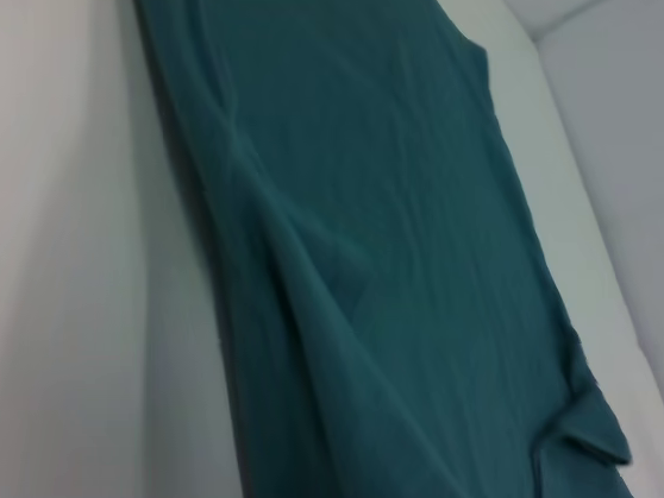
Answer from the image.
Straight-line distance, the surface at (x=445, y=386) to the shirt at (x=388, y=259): 0.078 meters.
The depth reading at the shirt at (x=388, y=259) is 0.412 meters.
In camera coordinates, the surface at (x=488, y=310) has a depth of 0.515 meters.
